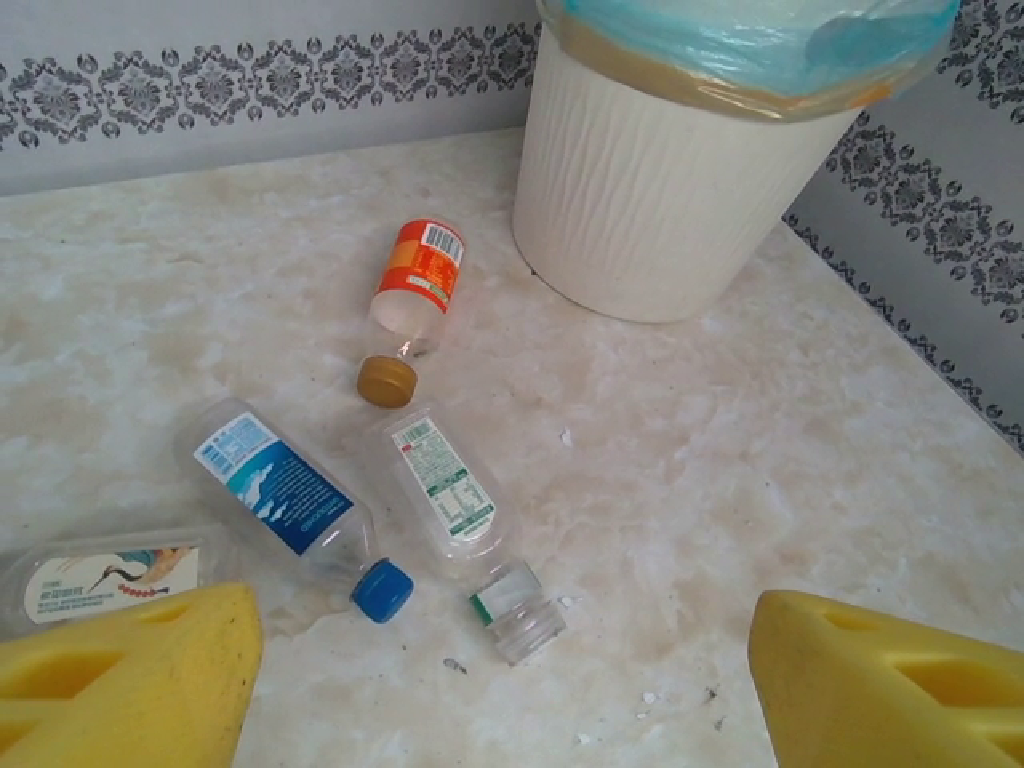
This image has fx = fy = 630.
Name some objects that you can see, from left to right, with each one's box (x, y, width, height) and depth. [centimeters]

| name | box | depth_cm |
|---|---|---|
| clear plastic bottle | [0, 525, 237, 110] | 30.3 |
| clear plastic bottle | [174, 398, 239, 224] | 35.0 |
| clear plastic bottle | [357, 218, 109, 190] | 46.5 |
| clear plastic bottle | [368, 403, 198, 261] | 35.9 |
| white trash bin | [512, 30, 347, 293] | 45.7 |
| blue plastic bag | [541, 0, 417, 120] | 35.1 |

